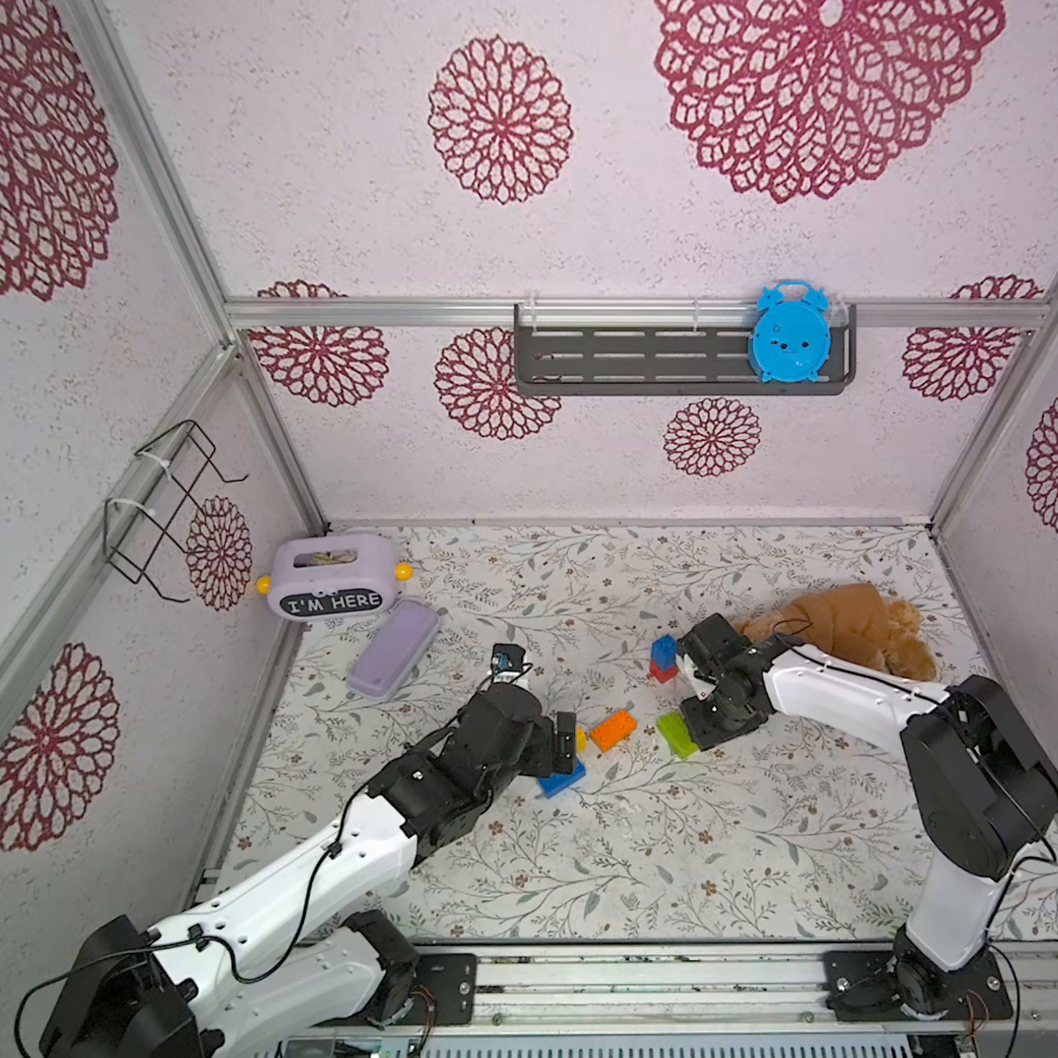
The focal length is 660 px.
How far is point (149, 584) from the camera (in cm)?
74.7
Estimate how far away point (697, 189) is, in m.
0.837
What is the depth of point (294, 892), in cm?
47.1
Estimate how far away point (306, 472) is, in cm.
118.0
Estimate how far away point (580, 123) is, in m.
0.783
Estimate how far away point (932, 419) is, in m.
1.116
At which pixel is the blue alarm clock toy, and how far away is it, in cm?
(789, 335), 90.4 cm
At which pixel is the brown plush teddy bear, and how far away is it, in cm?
(888, 635), 97.8 cm
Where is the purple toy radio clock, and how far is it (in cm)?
(344, 575), 104.0 cm
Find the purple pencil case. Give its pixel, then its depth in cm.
(386, 660), 101.1 cm
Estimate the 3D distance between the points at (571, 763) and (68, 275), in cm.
74.7
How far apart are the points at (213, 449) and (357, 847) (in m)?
0.622
